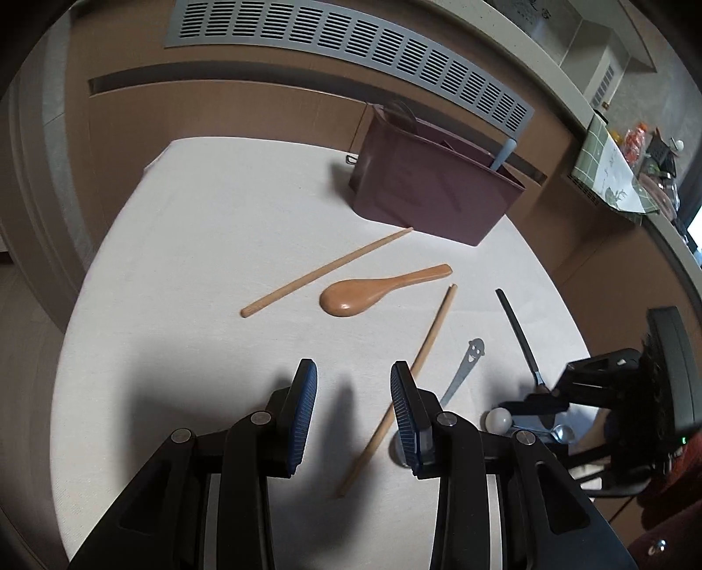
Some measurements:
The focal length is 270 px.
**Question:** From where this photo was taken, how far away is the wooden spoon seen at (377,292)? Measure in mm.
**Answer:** 213

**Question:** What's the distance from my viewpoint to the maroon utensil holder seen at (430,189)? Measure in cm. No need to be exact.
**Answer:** 25

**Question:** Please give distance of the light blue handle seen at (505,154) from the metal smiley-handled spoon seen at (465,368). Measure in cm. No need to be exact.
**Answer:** 28

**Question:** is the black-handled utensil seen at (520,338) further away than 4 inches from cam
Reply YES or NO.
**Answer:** YES

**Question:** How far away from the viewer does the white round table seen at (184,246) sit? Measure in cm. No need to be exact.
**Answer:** 18

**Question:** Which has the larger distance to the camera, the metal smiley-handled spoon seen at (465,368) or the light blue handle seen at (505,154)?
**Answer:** light blue handle

